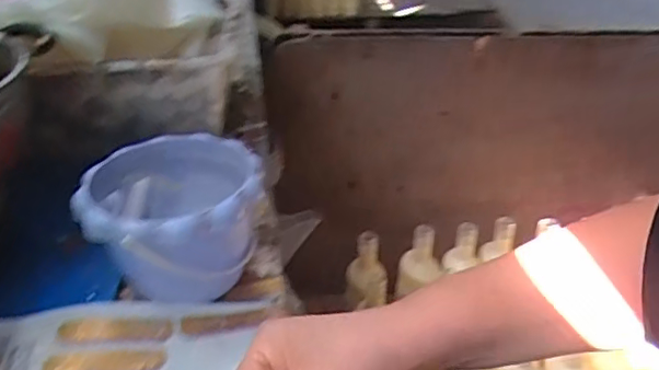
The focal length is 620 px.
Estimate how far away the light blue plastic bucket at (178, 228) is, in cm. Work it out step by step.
Endpoints: (70, 198), (261, 198)
True size ~ 17.4 cm
Apparent size = 261 - 70 = 191 px
Depth = focal length * true size / apparent size = 620 * 17.4 / 191 = 56.5 cm
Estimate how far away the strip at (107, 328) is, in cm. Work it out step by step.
Endpoints: (58, 330), (172, 328)
True size ~ 9.7 cm
Apparent size = sqrt((172 - 58)**2 + (330 - 328)**2) = 114 px
Depth = focal length * true size / apparent size = 620 * 9.7 / 114 = 52.8 cm
